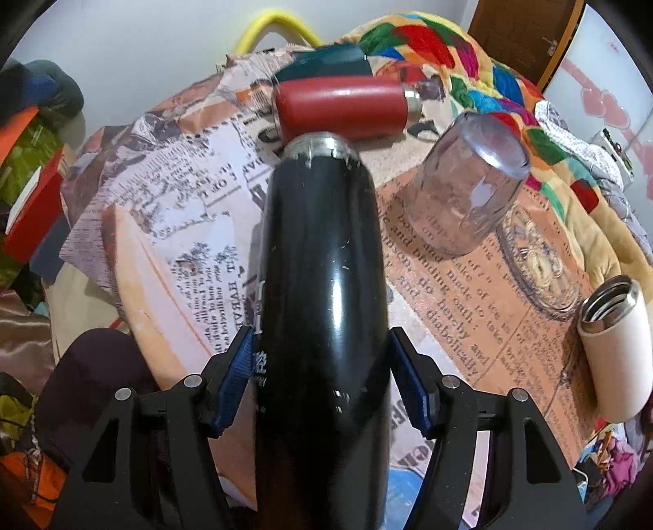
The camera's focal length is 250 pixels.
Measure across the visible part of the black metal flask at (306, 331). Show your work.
Physical span ≈ 5.4 cm
Opposite edges: (257, 331), (387, 331)
Span in pixels = 387 − 257 = 130 px
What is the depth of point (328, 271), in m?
0.096
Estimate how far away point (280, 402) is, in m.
0.079
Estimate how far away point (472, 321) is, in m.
0.149
